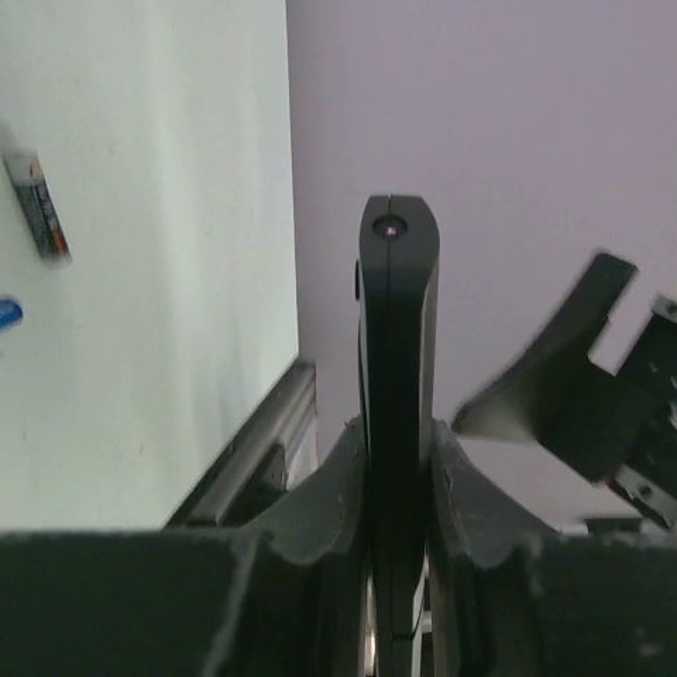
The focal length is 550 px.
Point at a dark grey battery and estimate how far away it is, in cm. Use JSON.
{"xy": [24, 168], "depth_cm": 19.8}
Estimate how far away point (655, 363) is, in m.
0.265
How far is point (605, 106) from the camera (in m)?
0.656
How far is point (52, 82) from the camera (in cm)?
22.2
